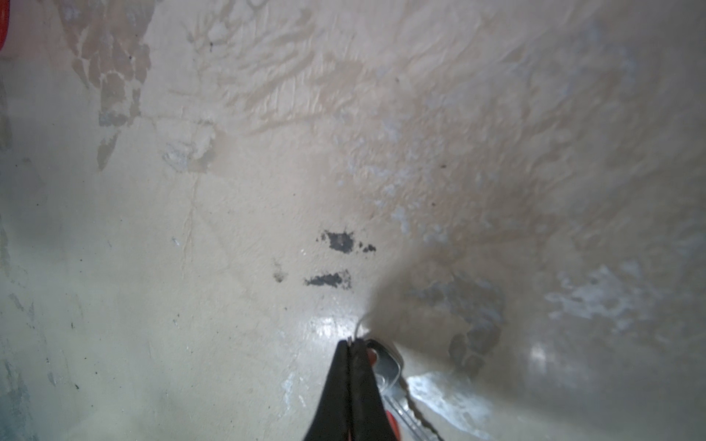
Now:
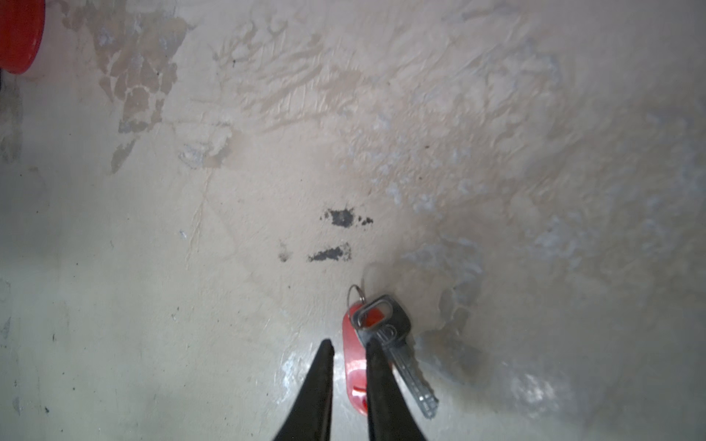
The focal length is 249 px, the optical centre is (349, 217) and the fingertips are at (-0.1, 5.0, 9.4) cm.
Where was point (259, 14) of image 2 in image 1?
out of view
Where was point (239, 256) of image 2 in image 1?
[233, 271]
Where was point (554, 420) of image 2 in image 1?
out of view
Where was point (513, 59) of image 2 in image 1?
[571, 51]
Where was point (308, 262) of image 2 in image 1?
[305, 286]
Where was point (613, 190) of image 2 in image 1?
[691, 242]
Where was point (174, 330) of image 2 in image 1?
[177, 335]
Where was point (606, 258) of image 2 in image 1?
[666, 324]
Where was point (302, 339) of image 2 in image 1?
[300, 361]
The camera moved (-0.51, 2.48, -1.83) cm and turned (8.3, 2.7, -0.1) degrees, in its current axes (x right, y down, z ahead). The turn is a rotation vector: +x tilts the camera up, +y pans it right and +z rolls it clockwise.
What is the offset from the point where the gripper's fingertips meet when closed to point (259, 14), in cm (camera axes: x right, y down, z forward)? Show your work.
Match in image 1: out of view, so can't triangulate
Estimated depth ~ 14.0 cm
Right of the camera ~ -5.0 cm
Down from the camera ~ -10.7 cm
Offset = (right, down, depth) - fingertips = (-5.0, -10.7, 14.0) - (-0.1, 5.0, 9.4) = (-4.9, -15.7, 4.6) cm
If I closed now, would that point be between the fingertips? no
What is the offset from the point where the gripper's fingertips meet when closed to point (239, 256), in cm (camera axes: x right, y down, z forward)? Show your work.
Match in image 1: (233, 271)
Lens distortion: small
Without the rotation = (233, 271) rotated by (-8.3, -2.7, 0.1) degrees = (213, 312)
Parallax in y = 312 - 256 = 56 px
Pixels from centre = 312 - 217 = 95 px
Depth = (focal length * move down - pixels from centre * move ahead) / parallax = (249 * 2.48 - 95 * (-1.83)) / 56 = (617.52 - (-173.85)) / 56 = 791.37 / 56 = 14.1 cm
Right of the camera = (x - centre x) * depth / focal length = (239 - 349) * 14.1 / 249 = -6.2 cm
Down from the camera = (y - centre y) * depth / focal length = (256 - 217) * 14.1 / 249 = 2.2 cm
Offset = (right, down, depth) - fingertips = (-6.2, 2.2, 14.1) - (-0.1, 5.0, 9.4) = (-6.1, -2.8, 4.7) cm
If I closed now, would that point be between the fingertips? no
